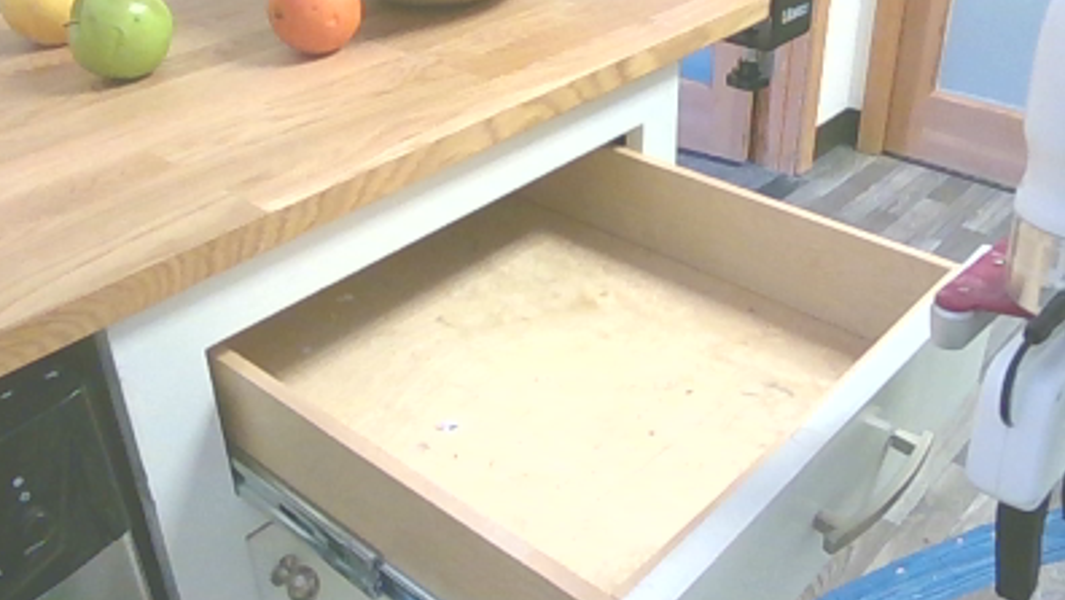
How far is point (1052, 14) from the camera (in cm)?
49.2
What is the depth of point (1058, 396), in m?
0.484
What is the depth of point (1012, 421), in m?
0.493
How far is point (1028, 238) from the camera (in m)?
0.523
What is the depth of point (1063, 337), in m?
0.513
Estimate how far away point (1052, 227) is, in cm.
50.8
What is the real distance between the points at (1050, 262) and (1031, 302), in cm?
2.6
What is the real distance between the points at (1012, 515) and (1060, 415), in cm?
9.0
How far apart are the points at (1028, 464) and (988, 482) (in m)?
0.024
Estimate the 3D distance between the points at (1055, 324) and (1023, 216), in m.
0.058
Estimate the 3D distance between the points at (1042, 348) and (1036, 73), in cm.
13.1
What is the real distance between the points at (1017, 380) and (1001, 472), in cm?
5.2
